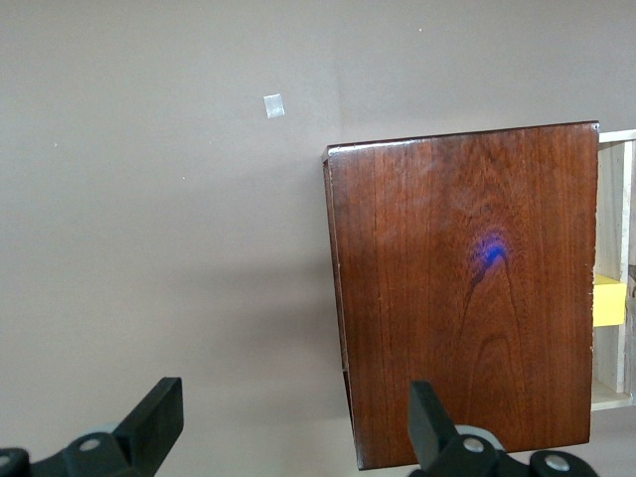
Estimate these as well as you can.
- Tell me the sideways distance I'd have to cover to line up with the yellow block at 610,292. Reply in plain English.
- The side offset from the fingertips to the yellow block at 610,292 works out to 33.3 cm right.
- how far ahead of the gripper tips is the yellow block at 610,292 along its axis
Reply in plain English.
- Only counting the approach direction, the yellow block at 610,292 is forward of the fingertip plane by 26.1 cm.
